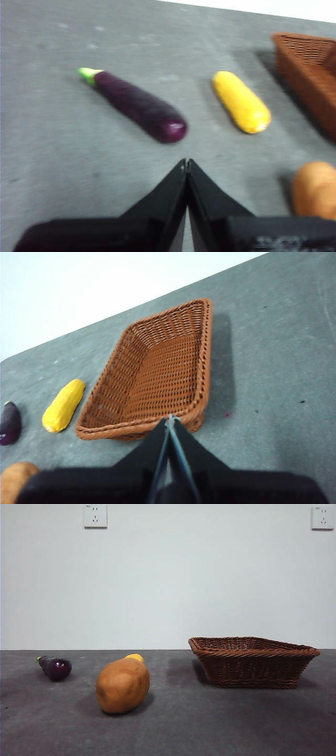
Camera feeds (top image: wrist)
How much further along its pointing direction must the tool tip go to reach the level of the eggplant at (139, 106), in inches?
7.4 in from the fingertips.
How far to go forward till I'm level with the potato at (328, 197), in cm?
Estimated 8.8 cm.
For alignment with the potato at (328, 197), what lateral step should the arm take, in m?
That's 0.134 m right.
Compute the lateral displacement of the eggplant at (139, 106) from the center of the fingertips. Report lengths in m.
Best guess: 0.058 m left.
